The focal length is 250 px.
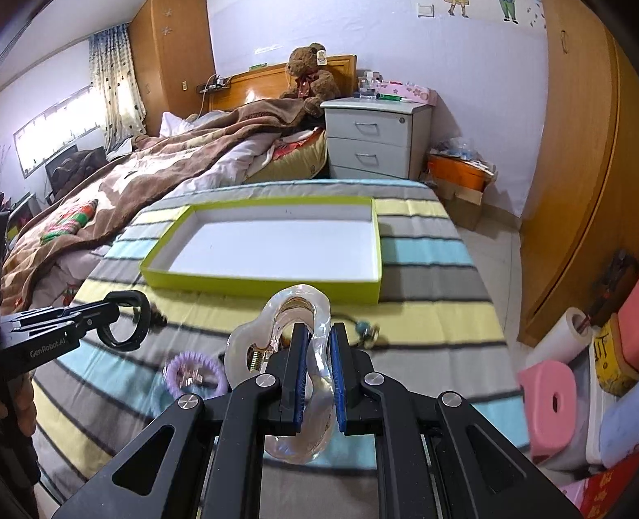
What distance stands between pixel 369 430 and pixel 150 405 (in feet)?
0.674

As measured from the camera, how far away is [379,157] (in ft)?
3.197

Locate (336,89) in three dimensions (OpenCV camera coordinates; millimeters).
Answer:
(88, -872, 1072)

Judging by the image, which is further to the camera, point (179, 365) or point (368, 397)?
point (179, 365)

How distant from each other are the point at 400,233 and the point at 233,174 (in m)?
0.628

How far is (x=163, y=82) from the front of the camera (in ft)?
4.600

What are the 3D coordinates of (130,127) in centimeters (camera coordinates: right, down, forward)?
(-198.9, -142.6, 182.2)

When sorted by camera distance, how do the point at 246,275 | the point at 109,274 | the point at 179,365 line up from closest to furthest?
the point at 179,365 < the point at 246,275 < the point at 109,274

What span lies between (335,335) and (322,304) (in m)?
0.024

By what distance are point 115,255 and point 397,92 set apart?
1275mm

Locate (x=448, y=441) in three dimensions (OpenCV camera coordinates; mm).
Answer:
(34, 47, 46)

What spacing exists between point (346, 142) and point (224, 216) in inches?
32.53

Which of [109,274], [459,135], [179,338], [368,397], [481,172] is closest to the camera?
[368,397]

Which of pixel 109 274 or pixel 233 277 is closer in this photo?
pixel 233 277

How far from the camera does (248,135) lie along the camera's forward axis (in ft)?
2.865

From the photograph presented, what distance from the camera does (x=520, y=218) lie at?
3.524 feet

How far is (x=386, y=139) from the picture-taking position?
2.971 feet

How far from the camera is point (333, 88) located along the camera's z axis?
3.453 feet

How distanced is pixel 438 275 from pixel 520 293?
90.7 centimetres

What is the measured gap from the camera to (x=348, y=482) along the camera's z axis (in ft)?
0.381

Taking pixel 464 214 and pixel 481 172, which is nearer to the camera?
pixel 481 172

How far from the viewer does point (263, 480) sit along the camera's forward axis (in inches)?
4.67

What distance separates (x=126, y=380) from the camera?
17.2 centimetres
